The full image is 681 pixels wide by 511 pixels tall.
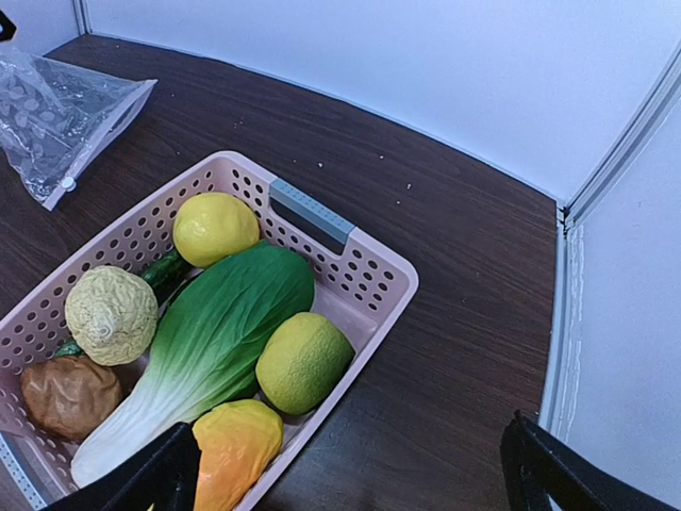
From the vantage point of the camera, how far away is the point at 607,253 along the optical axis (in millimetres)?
389

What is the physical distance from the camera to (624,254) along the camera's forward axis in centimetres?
35.0

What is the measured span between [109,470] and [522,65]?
60.4cm

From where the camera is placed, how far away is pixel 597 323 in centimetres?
35.0

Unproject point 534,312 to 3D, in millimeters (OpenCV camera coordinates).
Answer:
(211, 66, 362)

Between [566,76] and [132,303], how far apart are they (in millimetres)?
544

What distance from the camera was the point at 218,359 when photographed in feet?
0.733

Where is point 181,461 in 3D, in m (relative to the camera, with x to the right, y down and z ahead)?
(-0.045, 0.057, 0.080)

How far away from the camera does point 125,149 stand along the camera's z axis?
1.310 feet

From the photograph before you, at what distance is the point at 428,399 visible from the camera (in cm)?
28.8

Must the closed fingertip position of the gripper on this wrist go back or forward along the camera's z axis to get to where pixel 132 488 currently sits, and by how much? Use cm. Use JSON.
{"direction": "back", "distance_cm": 3.5}

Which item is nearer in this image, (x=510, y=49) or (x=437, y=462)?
(x=437, y=462)

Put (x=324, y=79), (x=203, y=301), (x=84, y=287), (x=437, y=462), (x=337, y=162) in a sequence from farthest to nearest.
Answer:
1. (x=324, y=79)
2. (x=337, y=162)
3. (x=437, y=462)
4. (x=203, y=301)
5. (x=84, y=287)

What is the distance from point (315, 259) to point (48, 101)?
1.432 ft

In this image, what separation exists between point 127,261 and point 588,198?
601 millimetres

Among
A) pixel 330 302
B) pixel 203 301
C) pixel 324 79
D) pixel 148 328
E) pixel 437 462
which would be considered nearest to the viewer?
pixel 148 328

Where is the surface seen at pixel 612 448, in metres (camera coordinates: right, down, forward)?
(0.235, 0.172, 0.225)

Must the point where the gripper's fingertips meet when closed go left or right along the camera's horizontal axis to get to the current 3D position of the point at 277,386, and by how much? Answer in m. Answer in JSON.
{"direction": "left", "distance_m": 0.046}

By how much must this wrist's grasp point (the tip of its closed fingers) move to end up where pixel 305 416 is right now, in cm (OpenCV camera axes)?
(-3.0, 6.1, 14.5)

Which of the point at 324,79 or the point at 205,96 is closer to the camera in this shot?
the point at 205,96

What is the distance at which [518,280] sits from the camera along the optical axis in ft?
1.260

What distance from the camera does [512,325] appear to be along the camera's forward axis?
347 mm

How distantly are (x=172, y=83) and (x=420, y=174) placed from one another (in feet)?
1.397

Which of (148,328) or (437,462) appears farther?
(437,462)

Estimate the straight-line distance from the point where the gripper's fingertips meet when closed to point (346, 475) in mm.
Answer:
189

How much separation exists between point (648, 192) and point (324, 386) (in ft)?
1.429

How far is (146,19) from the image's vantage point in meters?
0.580
